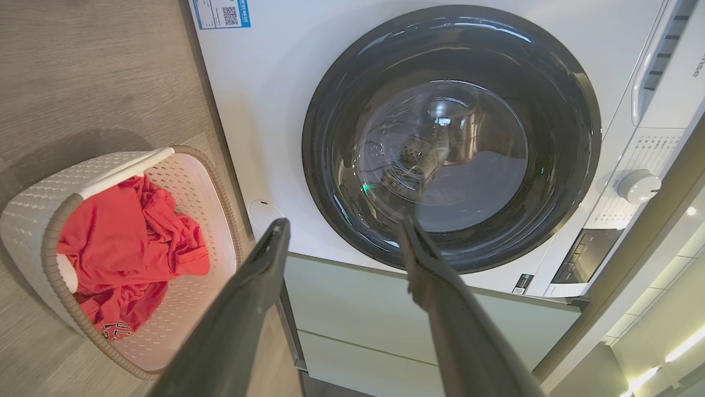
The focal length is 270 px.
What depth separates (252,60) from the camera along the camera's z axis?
0.482 meters

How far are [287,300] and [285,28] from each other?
32.19 inches

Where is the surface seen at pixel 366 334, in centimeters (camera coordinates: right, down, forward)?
(4.8, 45.9, 92.9)

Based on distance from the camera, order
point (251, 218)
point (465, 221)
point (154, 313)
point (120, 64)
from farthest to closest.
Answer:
point (251, 218)
point (465, 221)
point (154, 313)
point (120, 64)

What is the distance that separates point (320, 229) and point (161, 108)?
1.327ft

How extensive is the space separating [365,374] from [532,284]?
824 millimetres

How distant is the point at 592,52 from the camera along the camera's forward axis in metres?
0.339

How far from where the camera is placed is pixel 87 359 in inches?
16.29

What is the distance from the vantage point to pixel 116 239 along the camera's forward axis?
36.4 centimetres

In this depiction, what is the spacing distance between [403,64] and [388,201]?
0.267 meters

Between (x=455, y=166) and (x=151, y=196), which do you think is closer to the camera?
(x=151, y=196)

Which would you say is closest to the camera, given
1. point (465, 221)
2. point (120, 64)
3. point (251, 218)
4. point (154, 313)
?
point (120, 64)

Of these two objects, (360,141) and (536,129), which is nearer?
(536,129)

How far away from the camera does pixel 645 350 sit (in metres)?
1.128

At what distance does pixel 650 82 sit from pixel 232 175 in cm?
78.8

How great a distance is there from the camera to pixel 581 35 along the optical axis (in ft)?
1.090

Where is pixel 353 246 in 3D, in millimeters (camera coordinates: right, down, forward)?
(3, 118, 672)

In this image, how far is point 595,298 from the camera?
57.6cm

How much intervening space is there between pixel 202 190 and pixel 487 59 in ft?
1.539

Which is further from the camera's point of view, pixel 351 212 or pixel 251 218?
pixel 251 218

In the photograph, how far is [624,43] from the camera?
1.064 ft

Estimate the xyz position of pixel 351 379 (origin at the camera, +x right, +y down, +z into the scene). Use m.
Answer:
(-0.003, 0.779, 1.185)

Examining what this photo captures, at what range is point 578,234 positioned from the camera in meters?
0.491
